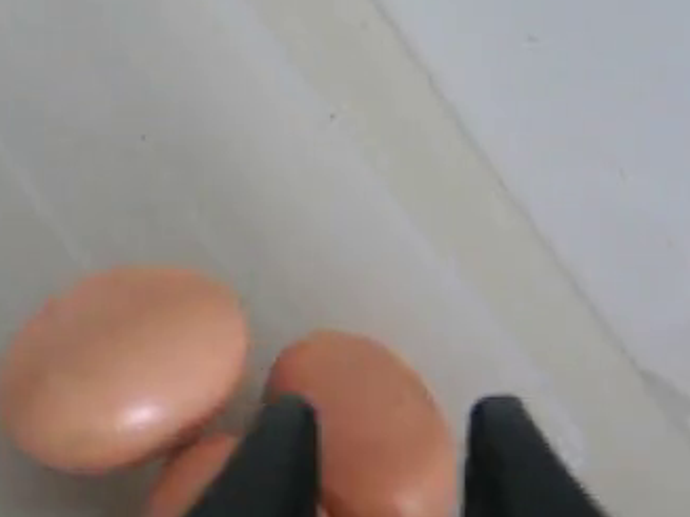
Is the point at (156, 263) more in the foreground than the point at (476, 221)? yes
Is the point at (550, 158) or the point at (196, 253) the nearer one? the point at (196, 253)
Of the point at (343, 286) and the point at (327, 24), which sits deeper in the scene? the point at (327, 24)
